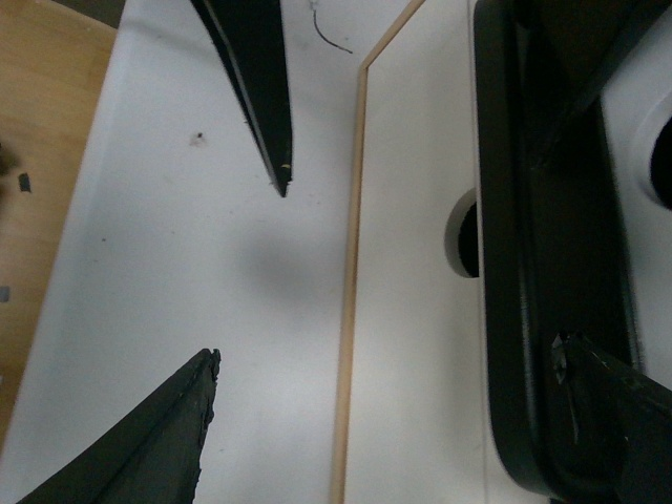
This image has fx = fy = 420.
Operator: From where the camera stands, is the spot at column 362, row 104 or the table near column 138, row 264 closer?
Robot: the table near column 138, row 264
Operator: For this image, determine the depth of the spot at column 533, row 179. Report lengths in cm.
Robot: about 12.1 cm
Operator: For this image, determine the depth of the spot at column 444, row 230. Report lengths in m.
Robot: about 0.190 m
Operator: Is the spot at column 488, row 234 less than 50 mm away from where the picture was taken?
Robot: no
